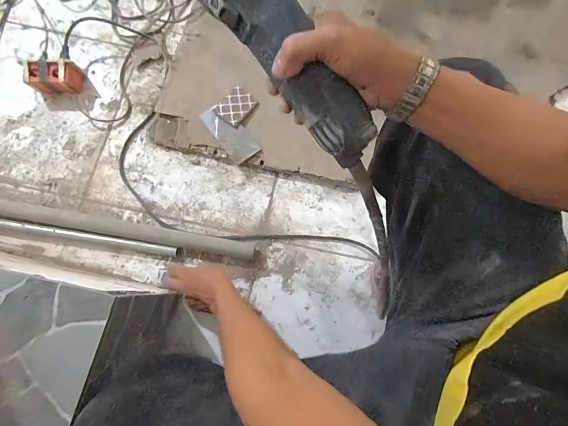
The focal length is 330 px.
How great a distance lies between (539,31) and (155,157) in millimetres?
1038

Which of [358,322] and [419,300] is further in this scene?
[358,322]

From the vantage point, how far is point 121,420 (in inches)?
15.08

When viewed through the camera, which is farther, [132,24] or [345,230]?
[132,24]

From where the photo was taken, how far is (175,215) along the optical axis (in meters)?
0.723

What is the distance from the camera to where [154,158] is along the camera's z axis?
74.9 cm

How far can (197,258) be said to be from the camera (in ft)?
2.322

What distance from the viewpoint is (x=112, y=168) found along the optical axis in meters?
0.740

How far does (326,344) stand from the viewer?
0.663 meters

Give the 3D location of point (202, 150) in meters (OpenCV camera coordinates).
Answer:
(-0.188, -0.144, 0.747)

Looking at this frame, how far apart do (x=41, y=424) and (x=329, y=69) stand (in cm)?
51.2

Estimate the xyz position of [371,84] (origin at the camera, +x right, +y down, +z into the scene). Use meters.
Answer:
(0.083, -0.122, 0.307)

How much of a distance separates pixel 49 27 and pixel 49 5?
6.7 cm

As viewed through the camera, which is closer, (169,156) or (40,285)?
(40,285)

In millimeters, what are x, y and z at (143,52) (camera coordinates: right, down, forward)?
(-346, -395, 800)

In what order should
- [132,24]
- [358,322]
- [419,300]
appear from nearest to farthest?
[419,300]
[358,322]
[132,24]

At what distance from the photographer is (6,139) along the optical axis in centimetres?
74.6

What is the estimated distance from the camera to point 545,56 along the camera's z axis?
33.27 inches

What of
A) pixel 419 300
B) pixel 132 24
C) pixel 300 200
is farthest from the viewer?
pixel 132 24

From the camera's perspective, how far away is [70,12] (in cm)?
82.6

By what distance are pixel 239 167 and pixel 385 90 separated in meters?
0.486

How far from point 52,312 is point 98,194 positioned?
1.225 ft

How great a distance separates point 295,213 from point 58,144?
1.861 ft
